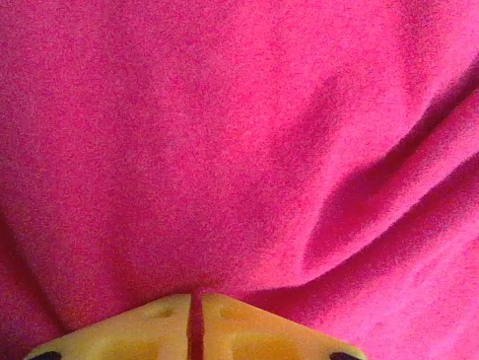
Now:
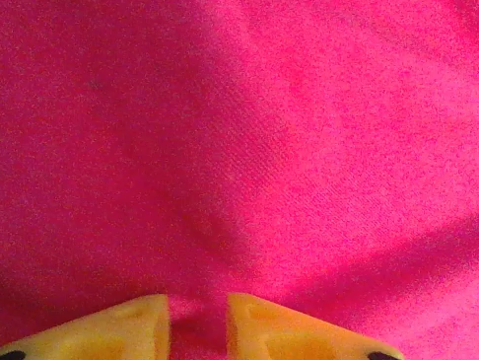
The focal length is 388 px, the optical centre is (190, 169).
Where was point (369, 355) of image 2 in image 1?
on the gripper
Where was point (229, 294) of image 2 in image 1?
moved
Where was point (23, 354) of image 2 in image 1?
on the gripper
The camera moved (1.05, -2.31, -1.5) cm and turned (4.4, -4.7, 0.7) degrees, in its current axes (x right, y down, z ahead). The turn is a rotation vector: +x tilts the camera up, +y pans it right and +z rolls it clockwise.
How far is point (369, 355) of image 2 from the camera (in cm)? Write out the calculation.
Match in image 1: it moves with the camera, so can't triangulate
Depth: about 6.3 cm
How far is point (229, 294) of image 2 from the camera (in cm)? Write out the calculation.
Match in image 1: it moved, so can't triangulate
Depth: about 8.9 cm
